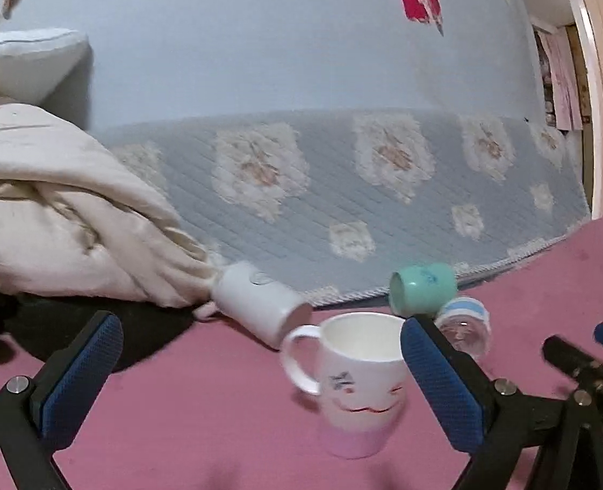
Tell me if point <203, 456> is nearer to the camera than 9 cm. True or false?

false

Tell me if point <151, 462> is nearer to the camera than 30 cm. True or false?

true

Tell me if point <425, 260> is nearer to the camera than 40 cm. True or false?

false

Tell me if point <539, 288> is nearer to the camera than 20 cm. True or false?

false

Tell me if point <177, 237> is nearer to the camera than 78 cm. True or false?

true

